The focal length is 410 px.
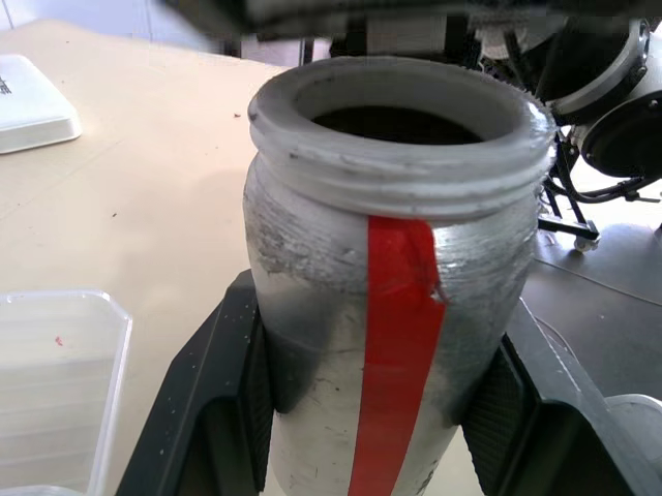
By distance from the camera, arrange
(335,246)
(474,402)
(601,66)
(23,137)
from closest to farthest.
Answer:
(335,246) → (474,402) → (601,66) → (23,137)

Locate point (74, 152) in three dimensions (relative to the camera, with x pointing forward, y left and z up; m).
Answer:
(0.366, 0.233, 0.089)

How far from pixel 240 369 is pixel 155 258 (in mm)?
233

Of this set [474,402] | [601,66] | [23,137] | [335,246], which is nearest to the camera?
[335,246]

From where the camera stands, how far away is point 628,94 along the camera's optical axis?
0.759ft

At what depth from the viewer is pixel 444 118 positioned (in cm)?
6.6

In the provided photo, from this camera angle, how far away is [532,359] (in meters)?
0.062

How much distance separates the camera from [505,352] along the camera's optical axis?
0.209ft

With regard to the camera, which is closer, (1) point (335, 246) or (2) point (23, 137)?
(1) point (335, 246)

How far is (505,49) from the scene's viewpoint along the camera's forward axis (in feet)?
0.681

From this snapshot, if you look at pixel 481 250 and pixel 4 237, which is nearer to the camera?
pixel 481 250

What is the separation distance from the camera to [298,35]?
6.8cm

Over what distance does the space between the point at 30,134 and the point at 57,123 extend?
24 millimetres

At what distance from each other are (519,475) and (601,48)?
9.11 inches

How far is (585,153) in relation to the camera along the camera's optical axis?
0.860 feet

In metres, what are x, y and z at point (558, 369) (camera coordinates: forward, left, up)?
(0.061, -0.034, -0.018)

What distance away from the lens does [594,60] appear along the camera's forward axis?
21.9cm

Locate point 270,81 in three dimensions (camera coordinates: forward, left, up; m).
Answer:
(0.061, 0.009, 0.025)

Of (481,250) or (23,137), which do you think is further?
(23,137)

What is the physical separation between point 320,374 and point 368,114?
43 millimetres

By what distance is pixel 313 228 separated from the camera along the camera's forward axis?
2.09 inches

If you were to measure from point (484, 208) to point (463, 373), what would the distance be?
0.086 feet

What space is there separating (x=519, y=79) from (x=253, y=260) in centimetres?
23.5
